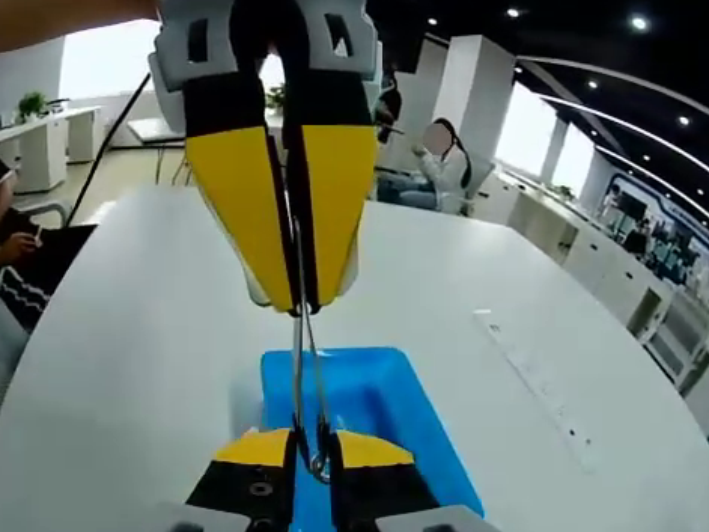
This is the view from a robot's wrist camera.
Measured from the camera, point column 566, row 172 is 4.86 m away.
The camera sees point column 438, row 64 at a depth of 4.05 m.
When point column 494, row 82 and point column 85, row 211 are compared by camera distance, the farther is point column 494, row 82.
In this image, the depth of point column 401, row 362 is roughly 0.26 m.
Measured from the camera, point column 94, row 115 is 2.50 m away.
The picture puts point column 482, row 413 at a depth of 0.29 m.
